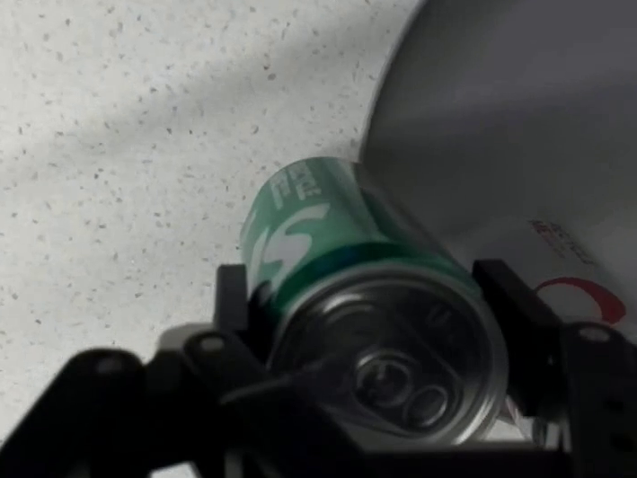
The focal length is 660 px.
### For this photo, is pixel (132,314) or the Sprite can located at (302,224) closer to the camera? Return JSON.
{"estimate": "Sprite can located at (302,224)"}

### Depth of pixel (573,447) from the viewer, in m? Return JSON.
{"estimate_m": 0.095}

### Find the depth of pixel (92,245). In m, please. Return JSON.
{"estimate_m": 0.289}

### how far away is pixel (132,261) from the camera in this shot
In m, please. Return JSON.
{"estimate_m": 0.294}

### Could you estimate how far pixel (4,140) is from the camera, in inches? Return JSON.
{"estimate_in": 10.5}

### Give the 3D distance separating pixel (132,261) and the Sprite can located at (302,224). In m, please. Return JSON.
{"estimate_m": 0.148}

